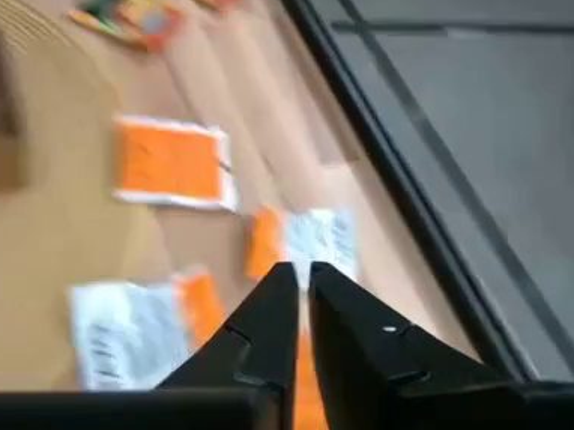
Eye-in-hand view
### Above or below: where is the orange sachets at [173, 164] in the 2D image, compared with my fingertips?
above

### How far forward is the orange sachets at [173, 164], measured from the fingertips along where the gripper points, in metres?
0.234 metres

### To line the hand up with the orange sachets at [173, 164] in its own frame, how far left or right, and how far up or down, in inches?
left 3.0 inches, then down 1.5 inches

